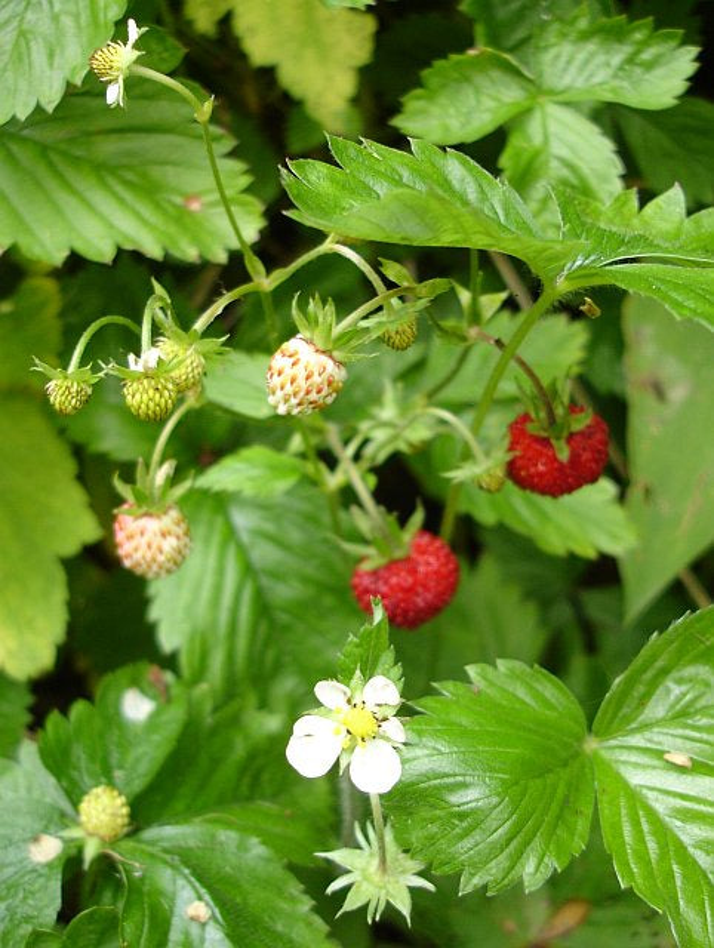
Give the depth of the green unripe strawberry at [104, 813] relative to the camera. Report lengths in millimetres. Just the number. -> 215
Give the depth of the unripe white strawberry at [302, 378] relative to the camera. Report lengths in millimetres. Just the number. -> 185
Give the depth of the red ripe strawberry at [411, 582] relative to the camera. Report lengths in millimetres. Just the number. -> 217
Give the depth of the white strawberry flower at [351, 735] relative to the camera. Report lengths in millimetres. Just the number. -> 175
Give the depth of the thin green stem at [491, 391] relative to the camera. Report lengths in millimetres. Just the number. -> 206
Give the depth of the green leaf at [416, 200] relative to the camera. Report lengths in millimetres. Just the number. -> 165
